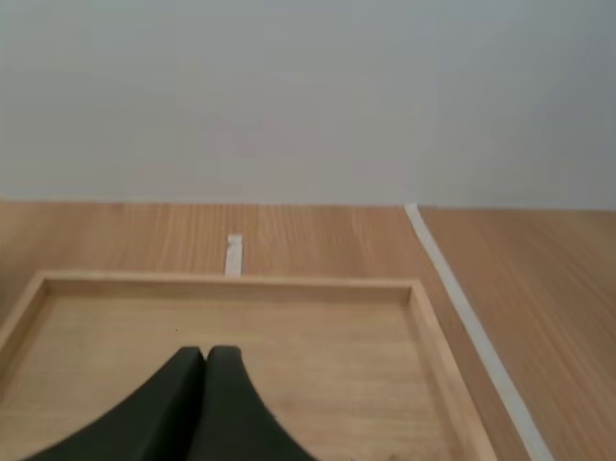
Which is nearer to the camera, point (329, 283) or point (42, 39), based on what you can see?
point (329, 283)

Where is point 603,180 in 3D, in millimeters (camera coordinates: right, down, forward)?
(275, -47, 512)

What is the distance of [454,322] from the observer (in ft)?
1.157

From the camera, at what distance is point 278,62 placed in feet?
1.424

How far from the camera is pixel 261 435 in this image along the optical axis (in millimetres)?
75

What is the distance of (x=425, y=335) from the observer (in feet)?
1.076

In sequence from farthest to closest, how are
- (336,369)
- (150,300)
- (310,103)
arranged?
1. (310,103)
2. (150,300)
3. (336,369)

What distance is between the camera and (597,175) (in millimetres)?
509

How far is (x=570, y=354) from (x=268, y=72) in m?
0.303

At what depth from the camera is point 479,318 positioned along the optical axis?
35.7cm

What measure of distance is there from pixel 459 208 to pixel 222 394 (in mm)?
429

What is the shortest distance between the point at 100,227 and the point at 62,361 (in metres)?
0.156

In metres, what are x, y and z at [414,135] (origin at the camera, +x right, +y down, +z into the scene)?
(0.094, -0.084, 0.476)

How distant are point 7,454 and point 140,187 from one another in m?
0.285

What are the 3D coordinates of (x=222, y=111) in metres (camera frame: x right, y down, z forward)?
(-0.074, -0.103, 0.452)

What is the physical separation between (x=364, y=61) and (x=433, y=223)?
15.0cm

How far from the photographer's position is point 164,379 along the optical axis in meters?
0.097

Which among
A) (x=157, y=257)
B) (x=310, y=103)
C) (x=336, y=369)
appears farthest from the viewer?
(x=310, y=103)

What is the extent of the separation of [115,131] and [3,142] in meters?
0.103

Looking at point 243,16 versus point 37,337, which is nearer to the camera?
point 37,337

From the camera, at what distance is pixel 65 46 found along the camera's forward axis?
0.414 m

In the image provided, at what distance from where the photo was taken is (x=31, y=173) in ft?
1.533

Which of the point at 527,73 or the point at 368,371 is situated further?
the point at 527,73
